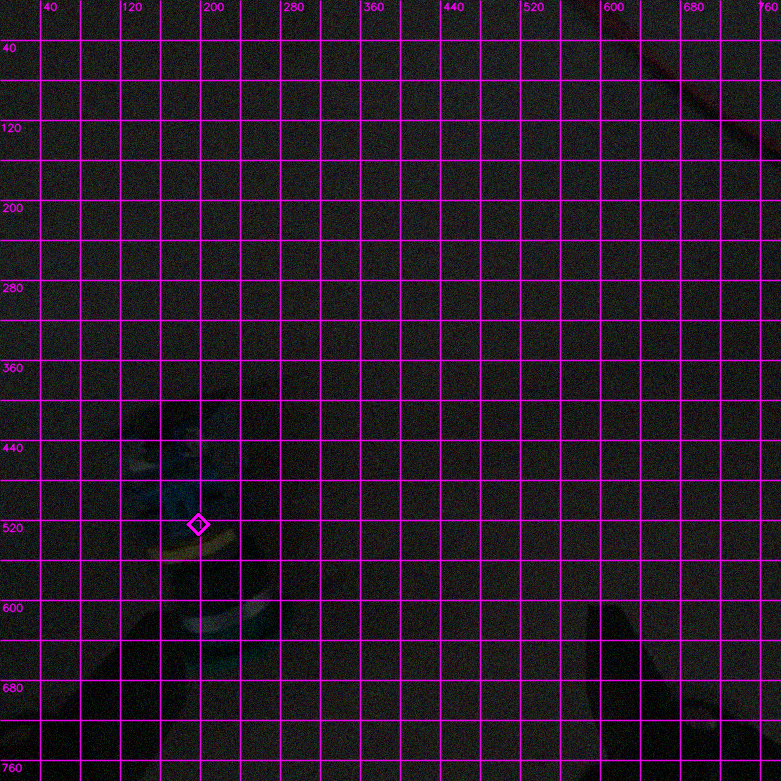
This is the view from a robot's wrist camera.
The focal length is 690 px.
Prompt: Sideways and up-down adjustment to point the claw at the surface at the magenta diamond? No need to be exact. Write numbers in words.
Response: left by six centimetres and up by one centimetre

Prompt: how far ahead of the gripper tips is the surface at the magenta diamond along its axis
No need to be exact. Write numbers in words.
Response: three centimetres

